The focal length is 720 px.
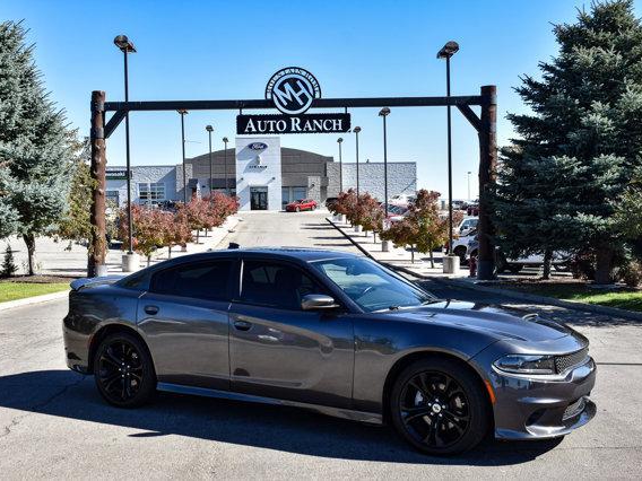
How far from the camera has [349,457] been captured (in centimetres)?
535

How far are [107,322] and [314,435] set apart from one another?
233 centimetres

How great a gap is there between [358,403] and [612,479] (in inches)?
73.1

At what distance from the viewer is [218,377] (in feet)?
20.6

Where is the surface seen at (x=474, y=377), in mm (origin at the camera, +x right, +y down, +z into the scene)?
(1109, 994, 5183)

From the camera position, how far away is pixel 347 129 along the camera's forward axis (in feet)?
68.5

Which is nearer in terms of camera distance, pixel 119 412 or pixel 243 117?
pixel 119 412

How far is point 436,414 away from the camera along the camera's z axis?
5.30 meters

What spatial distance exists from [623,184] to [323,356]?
14.3m

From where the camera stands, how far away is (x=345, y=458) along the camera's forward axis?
210 inches

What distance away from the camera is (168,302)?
659cm

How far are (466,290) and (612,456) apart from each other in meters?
14.8

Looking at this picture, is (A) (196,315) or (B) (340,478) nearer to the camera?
(B) (340,478)

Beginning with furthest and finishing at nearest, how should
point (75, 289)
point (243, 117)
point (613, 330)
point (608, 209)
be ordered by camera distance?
point (243, 117)
point (608, 209)
point (613, 330)
point (75, 289)

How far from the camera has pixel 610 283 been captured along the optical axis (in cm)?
1868

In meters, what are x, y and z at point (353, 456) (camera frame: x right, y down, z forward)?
(0.24, 1.63, 5.38)

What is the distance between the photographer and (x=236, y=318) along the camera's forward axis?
6.16 m

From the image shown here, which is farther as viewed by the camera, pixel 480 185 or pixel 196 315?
pixel 480 185

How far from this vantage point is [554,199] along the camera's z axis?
59.4 feet

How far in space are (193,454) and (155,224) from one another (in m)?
23.7

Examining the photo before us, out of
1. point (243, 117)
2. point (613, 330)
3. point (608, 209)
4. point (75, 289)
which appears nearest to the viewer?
point (75, 289)

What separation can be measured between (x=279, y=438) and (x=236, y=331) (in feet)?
3.18

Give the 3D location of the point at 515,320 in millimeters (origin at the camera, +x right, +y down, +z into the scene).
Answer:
(1564, 639, 5743)
